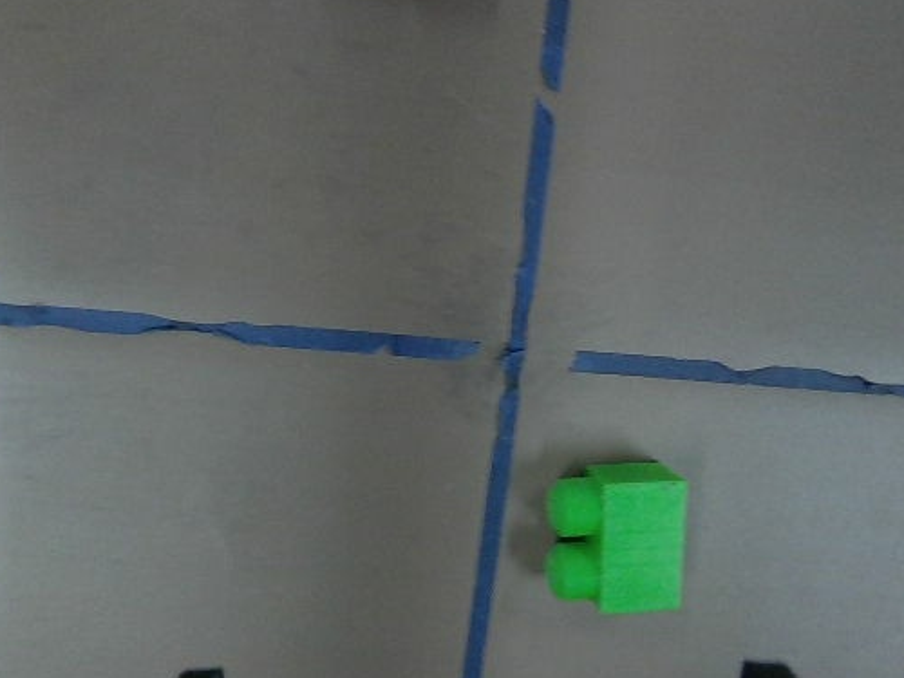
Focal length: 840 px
Q1. I need the width of the green block at pixel <619, 517>. (in centimetres) Just the number.
A1. 5.7

Q2. At what distance from the camera does the green block at pixel <619, 517> appear? (in centimetres) Just the number.
A2. 37.6

